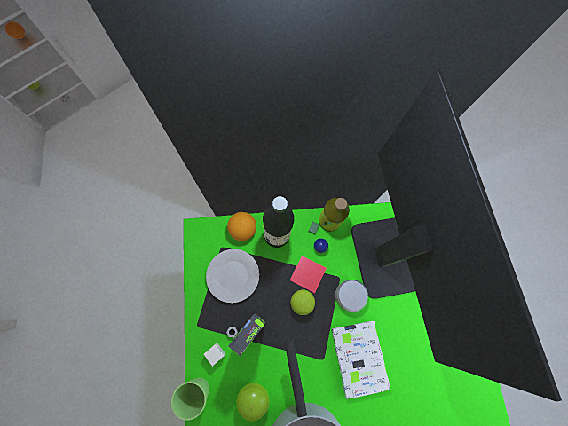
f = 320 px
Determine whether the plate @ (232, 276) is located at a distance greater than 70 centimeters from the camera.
Yes.

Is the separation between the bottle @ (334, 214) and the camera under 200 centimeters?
Yes.

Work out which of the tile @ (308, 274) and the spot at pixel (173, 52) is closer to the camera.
Between the tile @ (308, 274) and the spot at pixel (173, 52), the one more in the foreground is the spot at pixel (173, 52).

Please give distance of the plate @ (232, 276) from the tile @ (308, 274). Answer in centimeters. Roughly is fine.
Measured point to point, the plate @ (232, 276) and the tile @ (308, 274) are 21 centimeters apart.

